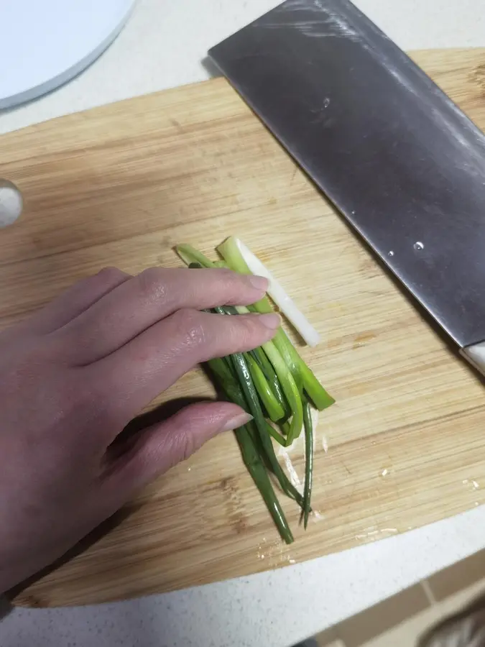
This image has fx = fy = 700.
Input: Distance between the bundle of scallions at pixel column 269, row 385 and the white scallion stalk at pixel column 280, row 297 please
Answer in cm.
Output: 4 cm.
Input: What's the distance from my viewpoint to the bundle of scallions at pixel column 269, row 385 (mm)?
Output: 314 mm.
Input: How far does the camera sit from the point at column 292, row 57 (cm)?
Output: 36 cm.
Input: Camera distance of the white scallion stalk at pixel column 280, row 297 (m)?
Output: 0.33 m.
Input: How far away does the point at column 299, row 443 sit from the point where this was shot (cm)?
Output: 31 cm.
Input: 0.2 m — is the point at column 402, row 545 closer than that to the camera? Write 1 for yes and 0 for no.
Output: 0
